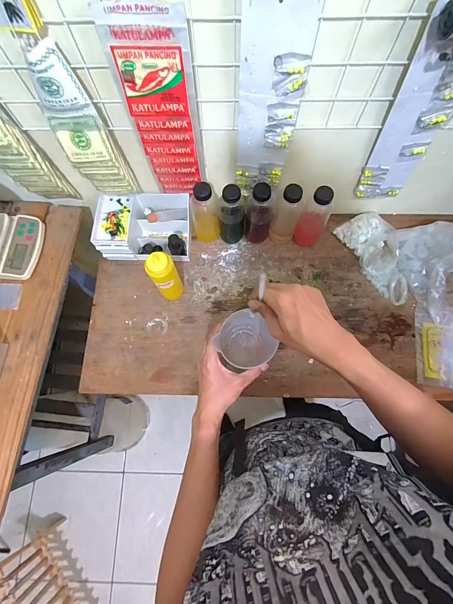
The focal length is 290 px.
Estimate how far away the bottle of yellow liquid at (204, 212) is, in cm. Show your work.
Edge pixels: (203, 181), (207, 243)
Real span ≈ 15.6 cm
Span in pixels = √((207 - 203)² + (243 - 181)²) = 62 px
Depth = focal length × real span / span in pixels = 290 × 15.6 / 62 = 73.0 cm
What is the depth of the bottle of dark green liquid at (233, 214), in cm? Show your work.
Edge pixels: (231, 183), (231, 244)
Real span ≈ 15.1 cm
Span in pixels = 244 - 183 = 61 px
Depth = focal length × real span / span in pixels = 290 × 15.1 / 61 = 71.8 cm
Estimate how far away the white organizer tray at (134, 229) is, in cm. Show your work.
Edge pixels: (92, 228), (190, 228)
Real span ≈ 26.0 cm
Span in pixels = 190 - 92 = 98 px
Depth = focal length × real span / span in pixels = 290 × 26.0 / 98 = 76.9 cm
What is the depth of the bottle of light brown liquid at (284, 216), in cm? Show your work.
Edge pixels: (296, 183), (278, 242)
Real span ≈ 15.4 cm
Span in pixels = √((296 - 278)² + (242 - 183)²) = 62 px
Depth = focal length × real span / span in pixels = 290 × 15.4 / 62 = 72.0 cm
